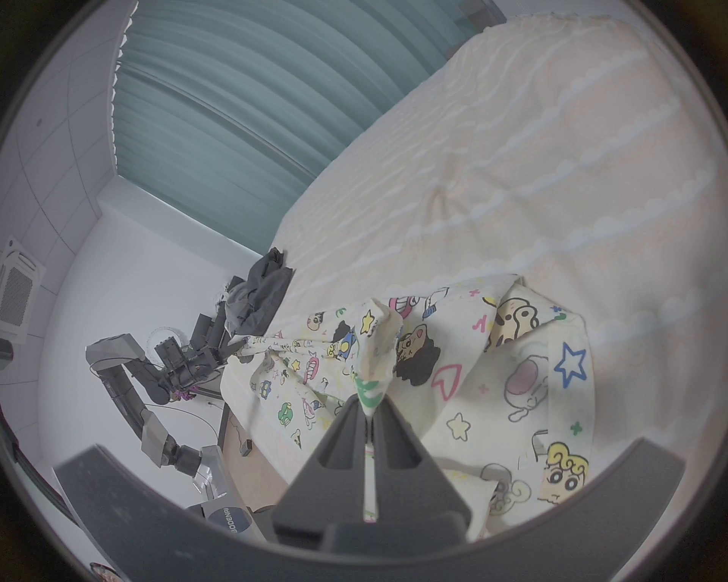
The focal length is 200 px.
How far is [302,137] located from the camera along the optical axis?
123.6 centimetres

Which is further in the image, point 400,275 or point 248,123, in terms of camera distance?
point 248,123

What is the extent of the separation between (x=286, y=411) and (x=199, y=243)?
112.20 inches

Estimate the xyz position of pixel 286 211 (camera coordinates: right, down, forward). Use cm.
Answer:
(-82.7, -84.8, 193.7)

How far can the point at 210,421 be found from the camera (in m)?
1.86

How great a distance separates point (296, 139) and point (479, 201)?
1635 millimetres

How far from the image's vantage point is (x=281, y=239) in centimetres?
113.3

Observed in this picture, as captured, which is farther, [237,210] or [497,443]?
[237,210]

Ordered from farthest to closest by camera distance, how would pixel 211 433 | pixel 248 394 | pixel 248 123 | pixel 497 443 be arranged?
pixel 211 433, pixel 248 123, pixel 248 394, pixel 497 443

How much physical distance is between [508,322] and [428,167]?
0.30 m

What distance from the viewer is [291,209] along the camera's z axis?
1464mm

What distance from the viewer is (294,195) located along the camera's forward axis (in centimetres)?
173.9

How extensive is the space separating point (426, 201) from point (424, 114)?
42.4cm

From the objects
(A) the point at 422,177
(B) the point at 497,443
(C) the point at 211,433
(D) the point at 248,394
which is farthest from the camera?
(C) the point at 211,433

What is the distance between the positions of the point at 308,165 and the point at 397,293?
1690mm

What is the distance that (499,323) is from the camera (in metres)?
0.12

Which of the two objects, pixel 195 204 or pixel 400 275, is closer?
pixel 400 275

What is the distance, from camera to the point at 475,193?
20.0 cm

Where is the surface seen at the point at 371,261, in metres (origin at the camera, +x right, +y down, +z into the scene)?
(0.013, -0.047, 0.314)

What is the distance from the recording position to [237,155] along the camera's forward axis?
52.15 inches

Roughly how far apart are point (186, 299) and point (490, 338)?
3082 millimetres

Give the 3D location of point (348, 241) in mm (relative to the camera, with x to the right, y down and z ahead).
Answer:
(-32, -104, 410)

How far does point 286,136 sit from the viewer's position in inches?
47.96
